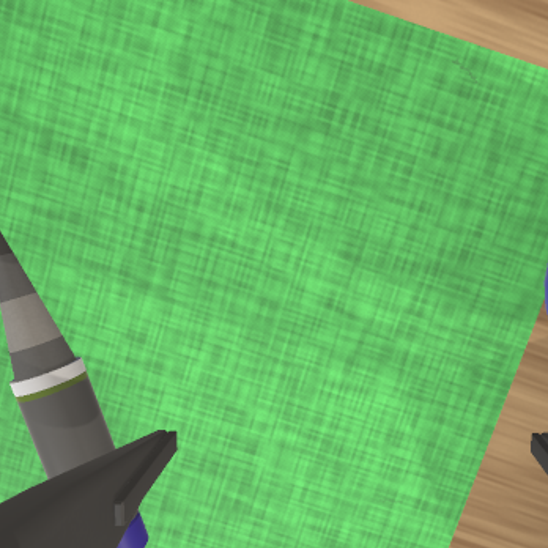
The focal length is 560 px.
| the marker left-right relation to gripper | left |
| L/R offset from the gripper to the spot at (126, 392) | left 2.4 inches |
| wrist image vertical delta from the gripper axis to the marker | up 0.6 inches |
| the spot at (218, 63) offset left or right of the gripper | left 1.3 inches |
